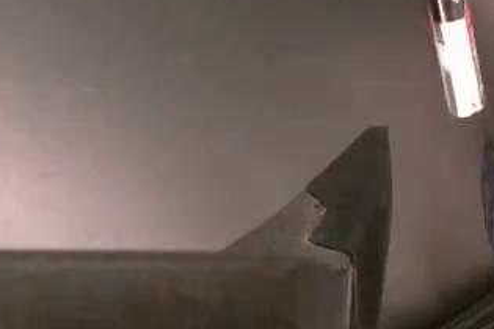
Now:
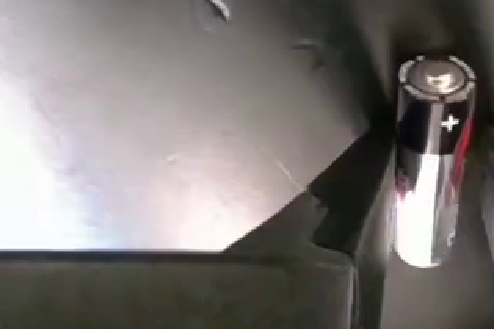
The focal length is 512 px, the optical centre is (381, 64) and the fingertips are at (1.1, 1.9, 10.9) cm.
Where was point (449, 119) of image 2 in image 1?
out of view
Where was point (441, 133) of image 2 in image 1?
[452, 5]
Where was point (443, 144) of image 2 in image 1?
[455, 12]
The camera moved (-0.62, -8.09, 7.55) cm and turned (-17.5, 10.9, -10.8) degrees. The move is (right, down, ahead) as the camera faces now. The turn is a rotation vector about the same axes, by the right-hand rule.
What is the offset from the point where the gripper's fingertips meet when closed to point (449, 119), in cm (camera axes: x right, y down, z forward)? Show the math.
Same point in image 1: out of view, so can't triangulate
Depth ≈ 9.3 cm
Right of the camera = (x - centre x) · depth / focal length = (449 - 381) · 9.3 / 512 = 1.2 cm
Down from the camera = (y - centre y) · depth / focal length = (119 - 64) · 9.3 / 512 = 1.0 cm
Offset = (right, down, depth) - fingertips = (1.2, 1.0, 9.3) - (1.1, 1.9, 10.9) = (0.1, -0.9, -1.6) cm
Would the fingertips close on that exact spot? maybe
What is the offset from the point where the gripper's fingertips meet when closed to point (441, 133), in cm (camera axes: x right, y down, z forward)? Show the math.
Same point in image 1: (452, 5)
Lens distortion: small
Without the rotation = (452, 5) rotated by (17.5, -10.9, 10.8) degrees = (382, -156)
Parallax in y = -156 - 133 = -289 px
Pixels from centre = -156 - 64 = -220 px
Depth = (focal length · move down - pixels from centre · move ahead) / parallax = (512 · (-8.09) - (-220) · 7.55) / (-289) = (-4142.08 - (-1661)) / (-289) = -2481.08 / (-289) = 8.6 cm
Right of the camera = (x - centre x) · depth / focal length = (441 - 381) · 8.6 / 512 = 1.0 cm
Down from the camera = (y - centre y) · depth / focal length = (133 - 64) · 8.6 / 512 = 1.2 cm
Offset = (right, down, depth) - fingertips = (1.0, 1.2, 8.6) - (1.1, 1.9, 10.9) = (-0.1, -0.7, -2.3) cm
Would the fingertips close on that exact spot? maybe
